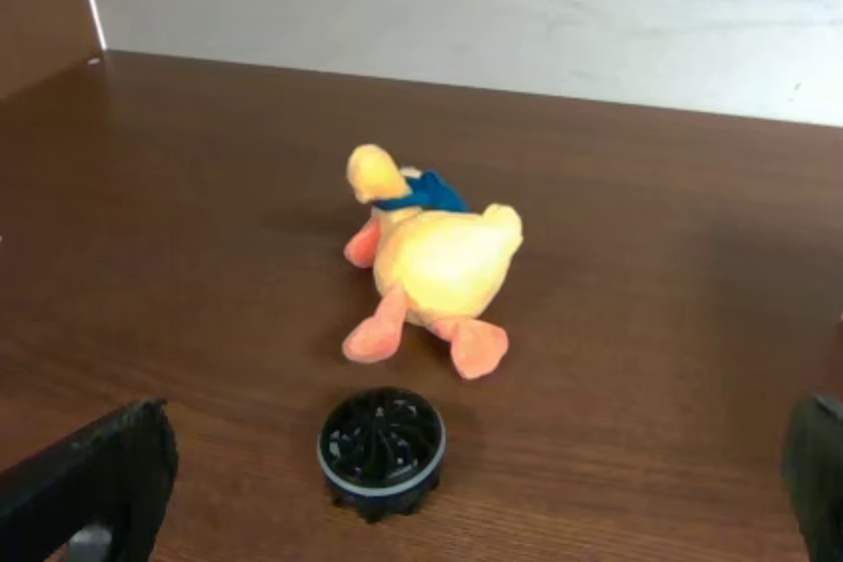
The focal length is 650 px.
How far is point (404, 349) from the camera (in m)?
0.338
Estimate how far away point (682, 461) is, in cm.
28.6
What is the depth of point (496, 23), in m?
0.594
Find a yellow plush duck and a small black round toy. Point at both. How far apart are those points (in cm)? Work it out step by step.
Yellow plush duck: at (434, 249), depth: about 32.3 cm
Small black round toy: at (382, 443), depth: about 25.9 cm
Gap across the image: about 7.5 cm
Depth gap = 32.3 - 25.9 = 6.4 cm
Distance = sqrt(gap across the image^2 + depth gap^2) = sqrt(7.5^2 + 6.4^2) = 9.9 cm
